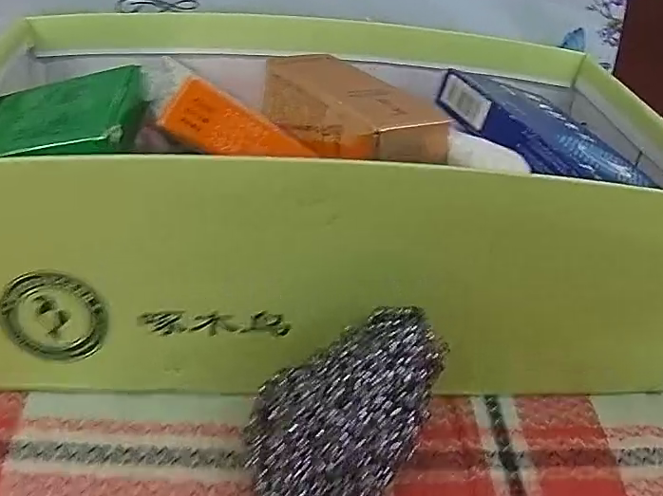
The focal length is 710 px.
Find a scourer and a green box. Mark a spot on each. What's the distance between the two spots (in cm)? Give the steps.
Scourer: at (342, 429), depth ≈ 18.5 cm
Green box: at (318, 267), depth ≈ 20.1 cm
Gap in the image plane ≈ 4.5 cm
Depth gap = 20.1 - 18.5 = 1.6 cm
Straight-line distance = √(gap in the image plane² + depth gap²) = √(4.5² + 1.6²) = 4.8 cm
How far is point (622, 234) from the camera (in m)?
0.201
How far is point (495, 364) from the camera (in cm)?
23.6
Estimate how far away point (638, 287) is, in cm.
21.6
